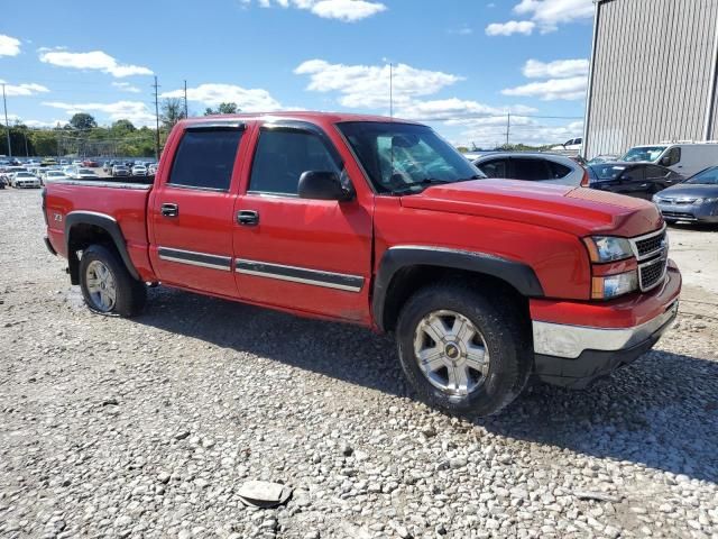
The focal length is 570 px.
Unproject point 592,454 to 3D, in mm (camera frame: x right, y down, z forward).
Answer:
(1275, 1006, 3086)

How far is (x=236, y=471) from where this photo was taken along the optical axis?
2916 millimetres

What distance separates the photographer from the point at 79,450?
311 cm

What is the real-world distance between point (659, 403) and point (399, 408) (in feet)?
5.45

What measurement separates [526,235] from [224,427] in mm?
2056

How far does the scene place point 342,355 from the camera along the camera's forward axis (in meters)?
4.48

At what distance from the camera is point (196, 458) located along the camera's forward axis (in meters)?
3.03

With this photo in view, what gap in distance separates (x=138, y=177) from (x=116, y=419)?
12.4 feet

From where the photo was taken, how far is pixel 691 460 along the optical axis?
9.80ft

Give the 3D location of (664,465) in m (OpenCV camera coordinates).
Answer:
(1.60, 1.02, 2.96)

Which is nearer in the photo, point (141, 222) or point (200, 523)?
point (200, 523)

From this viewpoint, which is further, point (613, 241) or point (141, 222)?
point (141, 222)

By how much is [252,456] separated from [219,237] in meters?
1.83

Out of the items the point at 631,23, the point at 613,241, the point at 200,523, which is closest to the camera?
the point at 200,523

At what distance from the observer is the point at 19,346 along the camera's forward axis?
188 inches

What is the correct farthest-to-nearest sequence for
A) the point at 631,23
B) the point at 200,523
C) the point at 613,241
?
the point at 631,23
the point at 613,241
the point at 200,523

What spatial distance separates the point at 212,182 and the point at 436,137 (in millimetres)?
1854

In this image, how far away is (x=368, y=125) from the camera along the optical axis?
163 inches

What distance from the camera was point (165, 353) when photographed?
460 centimetres

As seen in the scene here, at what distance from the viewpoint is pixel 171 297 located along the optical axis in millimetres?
6328

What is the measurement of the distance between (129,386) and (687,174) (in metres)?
17.3

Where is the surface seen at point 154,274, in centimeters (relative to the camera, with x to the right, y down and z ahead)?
(-180, 4, 496)

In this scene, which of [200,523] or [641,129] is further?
[641,129]
